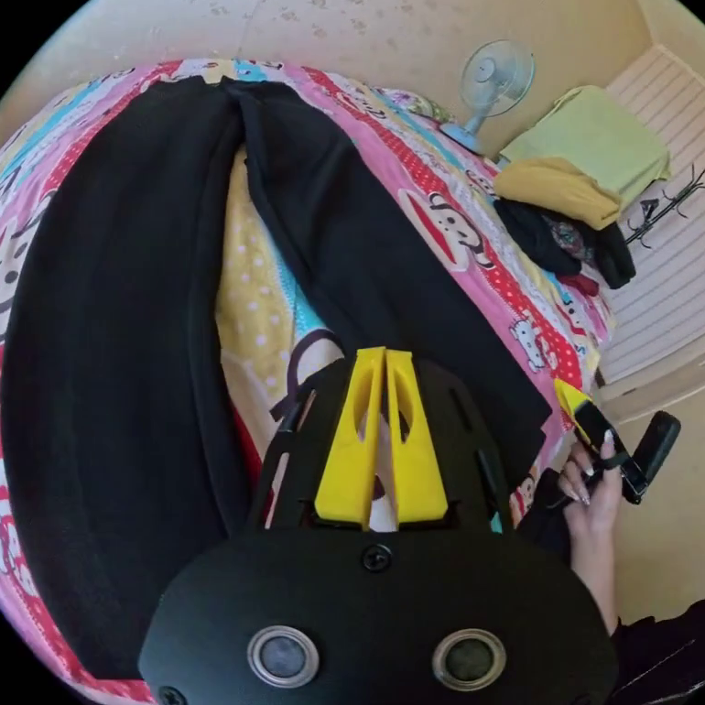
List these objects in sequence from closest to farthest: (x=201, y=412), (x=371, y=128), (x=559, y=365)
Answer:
(x=201, y=412) < (x=559, y=365) < (x=371, y=128)

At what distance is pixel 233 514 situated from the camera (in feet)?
0.54

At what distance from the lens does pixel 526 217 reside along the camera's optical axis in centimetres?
66.6

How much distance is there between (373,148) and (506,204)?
19.99 inches

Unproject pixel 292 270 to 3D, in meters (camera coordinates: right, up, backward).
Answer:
(-0.068, 0.091, -0.282)

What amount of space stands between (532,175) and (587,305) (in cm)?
56.0

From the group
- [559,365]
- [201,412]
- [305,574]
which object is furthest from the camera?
[559,365]

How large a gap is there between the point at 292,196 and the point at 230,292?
18.5 cm

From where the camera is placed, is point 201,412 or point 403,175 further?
point 403,175

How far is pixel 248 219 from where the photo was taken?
0.31 metres

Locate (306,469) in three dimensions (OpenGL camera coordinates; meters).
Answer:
(-0.015, -0.035, -0.073)

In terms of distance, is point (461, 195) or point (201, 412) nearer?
point (201, 412)

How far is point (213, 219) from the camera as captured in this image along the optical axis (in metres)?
0.27

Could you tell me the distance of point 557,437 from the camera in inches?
14.07

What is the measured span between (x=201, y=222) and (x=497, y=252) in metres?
0.65

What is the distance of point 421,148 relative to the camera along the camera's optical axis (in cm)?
75.5

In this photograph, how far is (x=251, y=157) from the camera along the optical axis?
13.60 inches

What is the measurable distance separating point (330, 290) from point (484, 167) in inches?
52.48

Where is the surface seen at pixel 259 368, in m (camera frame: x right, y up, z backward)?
(-0.085, -0.014, -0.232)

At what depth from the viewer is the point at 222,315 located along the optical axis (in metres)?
0.24

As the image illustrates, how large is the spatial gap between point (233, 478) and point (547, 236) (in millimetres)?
969

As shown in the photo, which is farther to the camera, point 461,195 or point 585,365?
point 461,195

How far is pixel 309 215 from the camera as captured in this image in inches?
12.71
